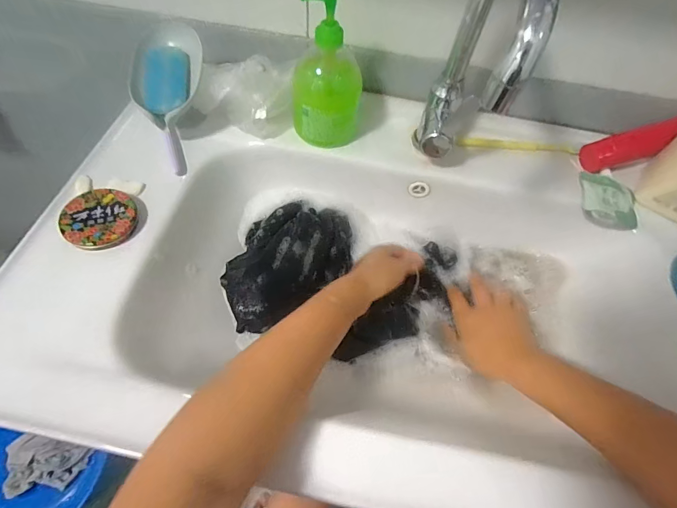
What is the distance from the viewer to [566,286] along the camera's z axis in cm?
50.2

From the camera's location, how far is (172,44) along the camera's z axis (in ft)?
1.417

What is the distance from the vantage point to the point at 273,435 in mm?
255

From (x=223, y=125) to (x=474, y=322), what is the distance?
426 mm

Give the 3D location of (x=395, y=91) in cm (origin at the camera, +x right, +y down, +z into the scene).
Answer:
(7.9, -22.4, 51.8)

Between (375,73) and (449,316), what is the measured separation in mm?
335

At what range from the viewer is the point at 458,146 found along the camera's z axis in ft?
1.647

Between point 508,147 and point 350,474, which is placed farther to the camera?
point 508,147

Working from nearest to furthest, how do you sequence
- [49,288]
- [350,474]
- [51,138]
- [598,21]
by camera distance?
[350,474], [49,288], [598,21], [51,138]

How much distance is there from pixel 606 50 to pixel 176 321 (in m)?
0.583

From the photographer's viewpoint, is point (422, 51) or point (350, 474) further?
point (422, 51)

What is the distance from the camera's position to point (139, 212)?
0.408m

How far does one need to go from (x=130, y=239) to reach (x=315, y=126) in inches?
9.50

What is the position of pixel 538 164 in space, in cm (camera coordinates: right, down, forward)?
(26.7, -11.9, 49.8)

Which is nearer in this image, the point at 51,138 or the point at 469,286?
the point at 469,286

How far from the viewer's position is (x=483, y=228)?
0.525 metres

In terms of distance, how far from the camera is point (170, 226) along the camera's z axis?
41.4 centimetres

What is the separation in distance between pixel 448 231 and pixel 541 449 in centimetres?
28.5

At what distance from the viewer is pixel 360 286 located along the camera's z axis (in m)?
0.378

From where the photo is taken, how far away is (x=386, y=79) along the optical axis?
507mm

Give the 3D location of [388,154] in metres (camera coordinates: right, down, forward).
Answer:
(0.065, -0.131, 0.491)

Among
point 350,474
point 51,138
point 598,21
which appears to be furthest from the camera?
point 51,138

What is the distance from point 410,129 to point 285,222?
0.681ft
